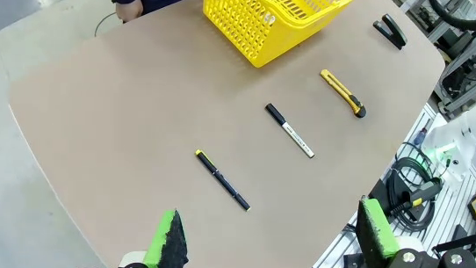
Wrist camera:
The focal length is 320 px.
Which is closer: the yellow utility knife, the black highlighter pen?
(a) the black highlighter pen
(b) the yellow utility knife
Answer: a
